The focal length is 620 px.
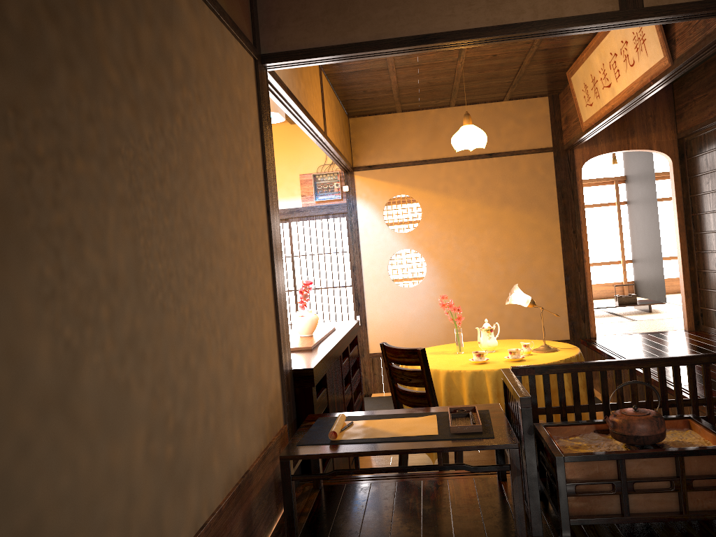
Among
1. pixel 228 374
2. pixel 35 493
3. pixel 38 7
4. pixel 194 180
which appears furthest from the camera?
pixel 228 374

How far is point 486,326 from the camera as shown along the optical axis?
15.4 ft

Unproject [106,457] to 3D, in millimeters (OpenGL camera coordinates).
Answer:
(-530, -437, -1307)

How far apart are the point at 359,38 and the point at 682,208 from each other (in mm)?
4925

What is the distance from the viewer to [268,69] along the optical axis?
3027 mm

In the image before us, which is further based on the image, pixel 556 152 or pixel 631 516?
pixel 556 152

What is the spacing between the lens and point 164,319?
5.42 ft

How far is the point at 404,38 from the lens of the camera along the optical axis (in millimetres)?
2871

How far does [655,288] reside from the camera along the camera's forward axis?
961 centimetres

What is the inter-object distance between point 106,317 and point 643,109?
254 inches

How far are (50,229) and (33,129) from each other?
7.4 inches

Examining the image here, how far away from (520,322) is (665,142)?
240cm

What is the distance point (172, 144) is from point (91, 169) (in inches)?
18.9

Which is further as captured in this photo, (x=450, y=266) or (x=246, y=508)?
(x=450, y=266)

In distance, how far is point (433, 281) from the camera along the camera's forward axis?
6.72 meters

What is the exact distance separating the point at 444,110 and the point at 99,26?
558 cm

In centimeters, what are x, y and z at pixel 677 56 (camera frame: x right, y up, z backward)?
(187, 113, -363)

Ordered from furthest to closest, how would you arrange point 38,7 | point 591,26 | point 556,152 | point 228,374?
point 556,152
point 591,26
point 228,374
point 38,7

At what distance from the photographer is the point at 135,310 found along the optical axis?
1495mm

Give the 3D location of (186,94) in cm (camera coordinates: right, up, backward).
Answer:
(-54, 49, -196)

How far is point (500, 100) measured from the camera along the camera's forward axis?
6.64 m

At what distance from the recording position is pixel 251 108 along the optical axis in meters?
2.74

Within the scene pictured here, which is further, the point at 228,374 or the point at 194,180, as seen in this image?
the point at 228,374
